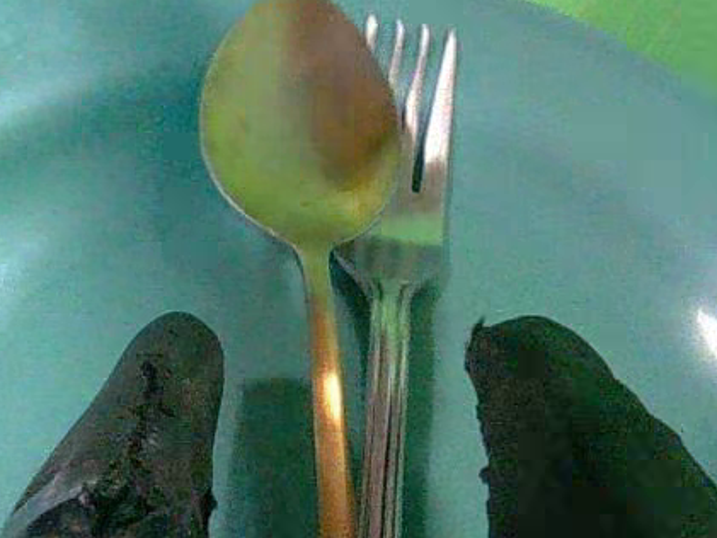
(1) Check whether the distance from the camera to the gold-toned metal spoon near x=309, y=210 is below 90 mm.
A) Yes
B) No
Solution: B)
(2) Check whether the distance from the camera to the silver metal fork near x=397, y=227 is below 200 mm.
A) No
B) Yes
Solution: B)
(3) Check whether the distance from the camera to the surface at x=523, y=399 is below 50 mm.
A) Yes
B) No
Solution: B)
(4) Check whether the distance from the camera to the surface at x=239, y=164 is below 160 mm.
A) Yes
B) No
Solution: A)
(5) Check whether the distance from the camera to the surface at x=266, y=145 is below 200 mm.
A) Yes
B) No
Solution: A)
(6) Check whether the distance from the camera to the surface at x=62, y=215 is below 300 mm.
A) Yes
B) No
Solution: A)
